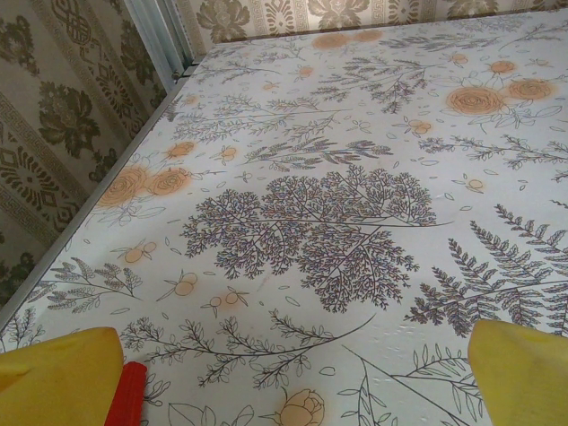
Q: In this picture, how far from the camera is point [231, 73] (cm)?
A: 37.1 cm.
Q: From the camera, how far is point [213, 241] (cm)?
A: 21.7 cm, roughly.
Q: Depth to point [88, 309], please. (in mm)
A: Depth: 200 mm.
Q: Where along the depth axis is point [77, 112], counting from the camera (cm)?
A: It's roughly 34.1 cm from the lens.
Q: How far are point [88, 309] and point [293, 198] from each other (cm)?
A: Around 13.8 cm, point to point.
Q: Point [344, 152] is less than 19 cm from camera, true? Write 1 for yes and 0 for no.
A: 0
